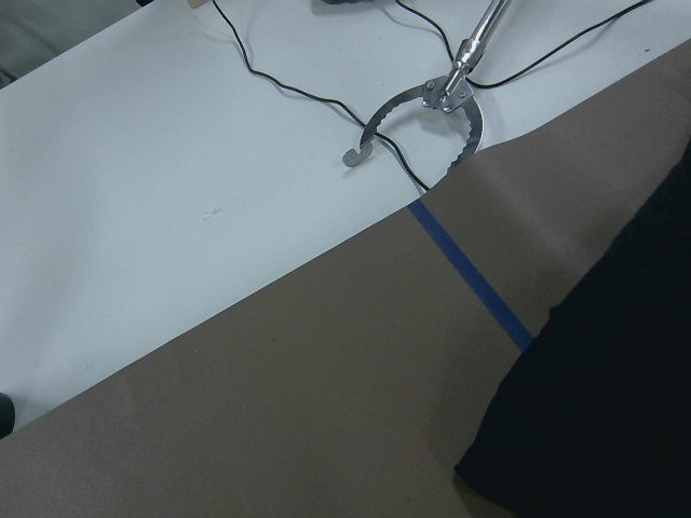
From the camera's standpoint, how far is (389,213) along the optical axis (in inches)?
18.92

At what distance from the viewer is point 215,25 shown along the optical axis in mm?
730

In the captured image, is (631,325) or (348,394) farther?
(348,394)

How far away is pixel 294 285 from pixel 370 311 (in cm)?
5.9

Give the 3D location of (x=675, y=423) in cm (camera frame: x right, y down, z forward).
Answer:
(15.5, 7.6, 23.5)

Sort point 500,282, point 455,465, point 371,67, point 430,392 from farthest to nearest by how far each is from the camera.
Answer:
point 371,67, point 500,282, point 430,392, point 455,465

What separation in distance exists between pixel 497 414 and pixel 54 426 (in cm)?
29.0

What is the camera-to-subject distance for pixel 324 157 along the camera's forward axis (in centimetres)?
54.2

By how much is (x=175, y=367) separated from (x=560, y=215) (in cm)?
26.9

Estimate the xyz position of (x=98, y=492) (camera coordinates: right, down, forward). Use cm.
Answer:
(-15.2, 14.2, 30.8)

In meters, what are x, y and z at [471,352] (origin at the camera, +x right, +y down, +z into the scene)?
(0.072, 0.052, 0.288)

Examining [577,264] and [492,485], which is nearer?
[492,485]

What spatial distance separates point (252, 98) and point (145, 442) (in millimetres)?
443

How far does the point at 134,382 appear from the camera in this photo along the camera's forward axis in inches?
13.37

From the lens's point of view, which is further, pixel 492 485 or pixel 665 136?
pixel 665 136

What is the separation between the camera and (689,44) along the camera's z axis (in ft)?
1.16

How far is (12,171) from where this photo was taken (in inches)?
26.81

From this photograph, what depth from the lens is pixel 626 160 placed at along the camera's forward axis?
1.055 ft

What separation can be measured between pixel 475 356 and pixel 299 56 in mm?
495

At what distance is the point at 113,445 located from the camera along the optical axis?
321 millimetres

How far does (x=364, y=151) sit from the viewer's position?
0.51 metres

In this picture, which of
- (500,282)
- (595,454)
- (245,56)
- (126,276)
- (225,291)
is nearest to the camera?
(595,454)

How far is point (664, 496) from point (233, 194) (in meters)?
0.46
